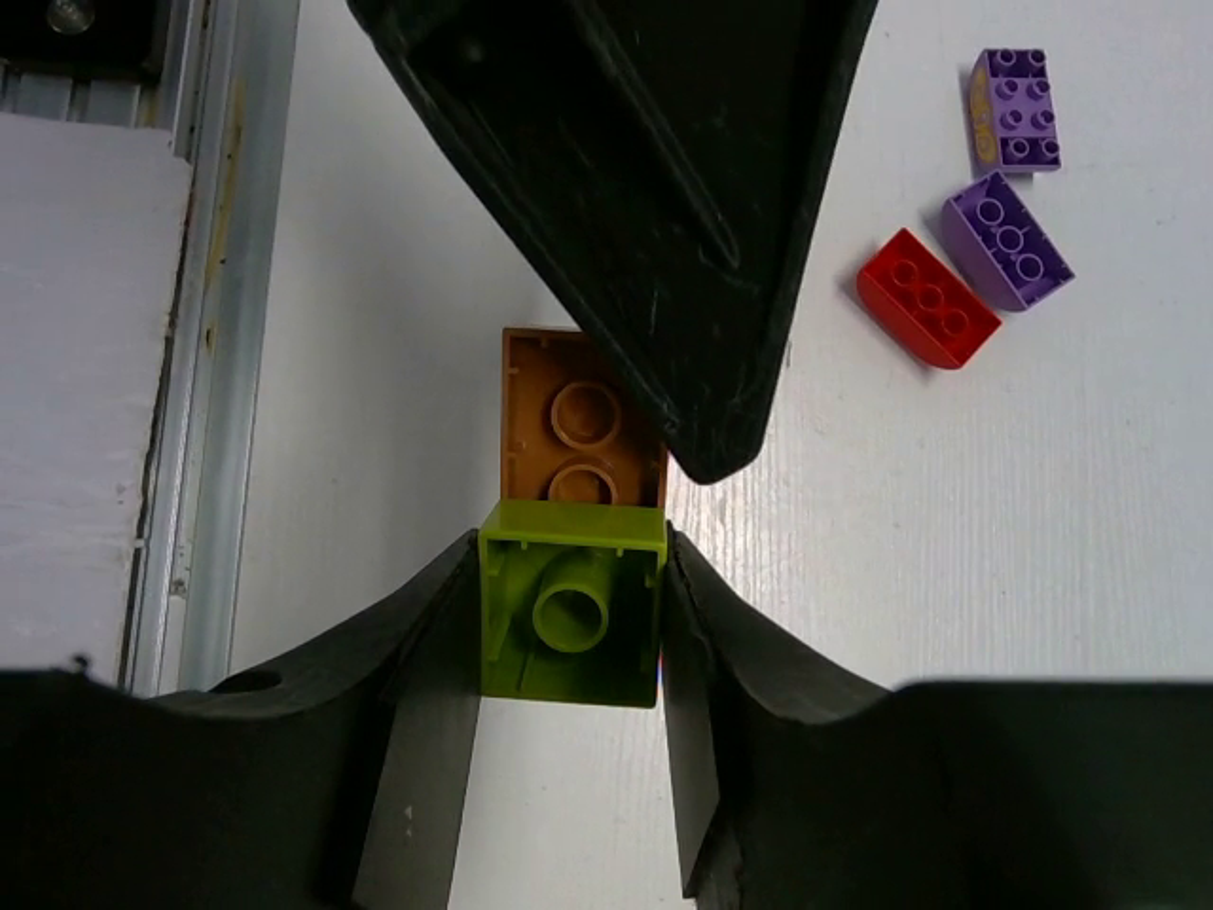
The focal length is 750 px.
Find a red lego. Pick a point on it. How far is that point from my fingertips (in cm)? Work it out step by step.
Where the fingertips would meet: pixel (575, 549), depth: about 14.9 cm
Red lego: pixel (912, 292), depth: about 34.3 cm
Forward = object depth - fingertip depth = 34.3 - 14.9 = 19.4 cm
Right of the fingertips: about 14.8 cm
Down from the fingertips: about -9.7 cm
Total distance = sqrt(forward^2 + right^2 + down^2) = sqrt(19.4^2 + 14.8^2 + (-9.7)^2) = 26.3 cm
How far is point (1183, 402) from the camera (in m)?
0.36
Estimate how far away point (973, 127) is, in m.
0.38
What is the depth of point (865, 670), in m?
0.33
